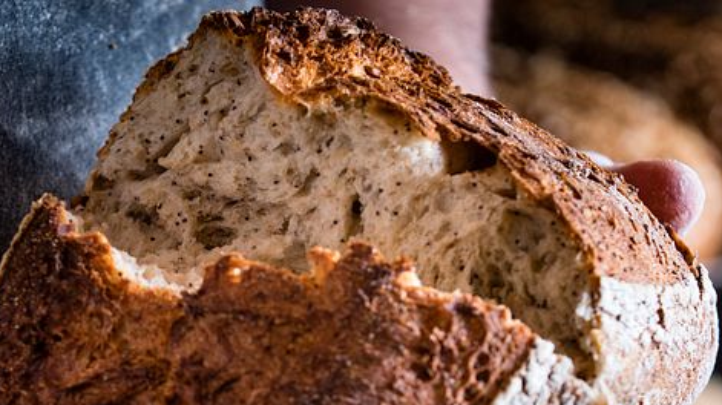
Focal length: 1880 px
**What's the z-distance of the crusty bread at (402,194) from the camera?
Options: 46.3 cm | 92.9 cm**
46.3 cm

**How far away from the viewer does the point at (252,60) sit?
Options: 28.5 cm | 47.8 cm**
47.8 cm

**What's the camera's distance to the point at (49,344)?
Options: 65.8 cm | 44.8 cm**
44.8 cm

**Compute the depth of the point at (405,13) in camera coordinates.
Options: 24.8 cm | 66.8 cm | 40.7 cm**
66.8 cm

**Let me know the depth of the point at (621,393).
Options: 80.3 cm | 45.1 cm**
45.1 cm

